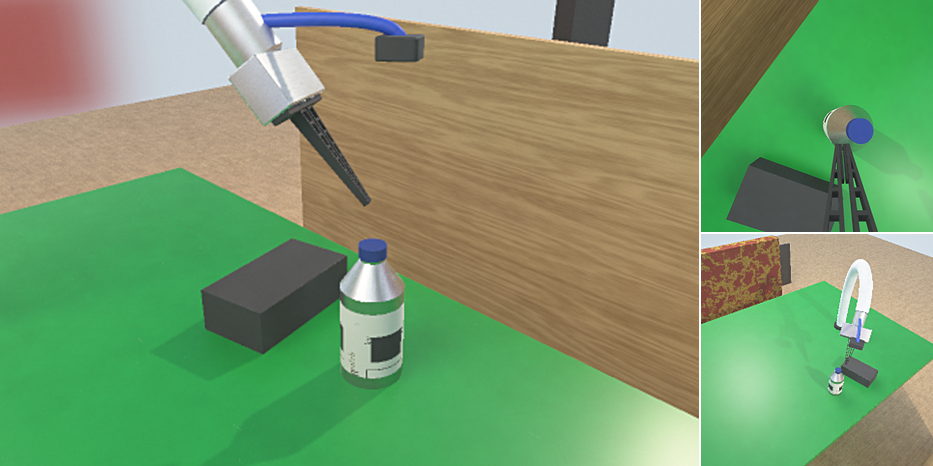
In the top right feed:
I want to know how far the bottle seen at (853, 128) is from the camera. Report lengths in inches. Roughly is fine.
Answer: 7 inches
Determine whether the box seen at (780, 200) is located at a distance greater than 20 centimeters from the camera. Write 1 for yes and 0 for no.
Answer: 1
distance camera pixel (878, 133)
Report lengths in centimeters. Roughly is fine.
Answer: 33 centimeters
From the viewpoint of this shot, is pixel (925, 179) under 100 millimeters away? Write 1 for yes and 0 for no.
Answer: 0
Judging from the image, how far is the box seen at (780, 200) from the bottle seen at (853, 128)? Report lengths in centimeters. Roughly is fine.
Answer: 19 centimeters
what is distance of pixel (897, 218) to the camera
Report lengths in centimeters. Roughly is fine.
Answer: 33 centimeters
